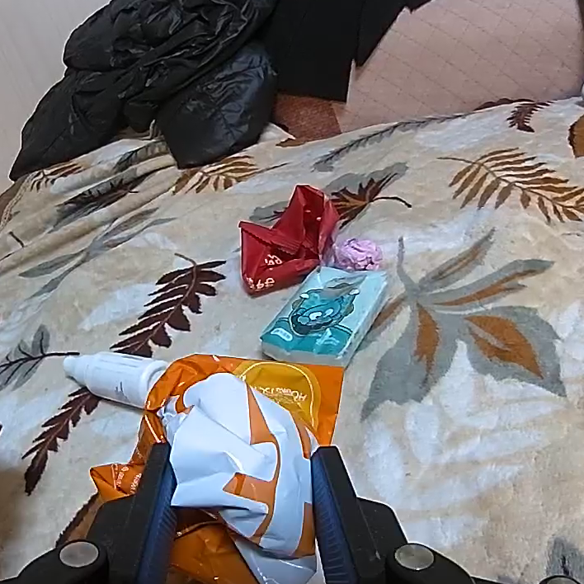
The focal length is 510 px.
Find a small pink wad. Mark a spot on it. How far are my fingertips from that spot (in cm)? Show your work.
Where the fingertips would meet: pixel (244, 467), depth ≈ 12.9 cm
Small pink wad: pixel (355, 251), depth ≈ 32.5 cm
Forward = object depth - fingertip depth = 32.5 - 12.9 = 19.6 cm
Right of the fingertips ≈ 7.5 cm
Down from the fingertips ≈ -8.6 cm
Distance = √(forward² + right² + down²) = √(19.6² + 7.5² + (-8.6)²) = 22.7 cm
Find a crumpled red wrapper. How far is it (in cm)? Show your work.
Location: (287, 245)
Edges: (240, 270), (335, 209)
Apparent size = √((335 - 240)² + (270 - 209)²) = 113 px
Actual size ≈ 8.1 cm
Depth = focal length × actual size / apparent size = 510 × 8.1 / 113 = 36.6 cm
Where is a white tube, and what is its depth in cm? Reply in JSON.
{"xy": [117, 373], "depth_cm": 29.6}
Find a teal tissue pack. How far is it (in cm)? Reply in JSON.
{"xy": [322, 314], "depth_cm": 29.1}
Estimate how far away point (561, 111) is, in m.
0.466
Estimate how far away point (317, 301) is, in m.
0.306
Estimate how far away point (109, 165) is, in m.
0.683
